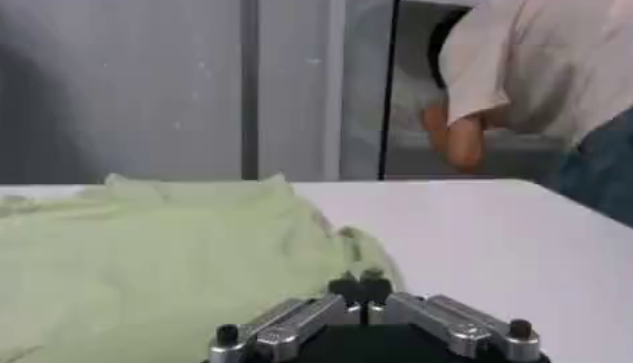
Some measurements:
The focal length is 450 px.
Of the two, the spot at (620, 344) and the spot at (336, 156), which one is farther back?
The spot at (336, 156)
Is the distance from the camera to the spot at (198, 167) smaller than the distance from the camera to the spot at (62, 215)?
Nope
How far back from the lens is the spot at (162, 145)?
Approx. 1.71 metres
What's the depth of the spot at (49, 34) in this frame?
Approx. 1.55 metres
What's the camera depth reading for the spot at (307, 140)?
Approx. 1.78 metres
Roughly how far is the spot at (162, 145) from the spot at (620, 344) in the actual scene?
Approx. 1.66 metres
dist the spot at (307, 140) to the spot at (62, 215)?
Approx. 1.42 metres
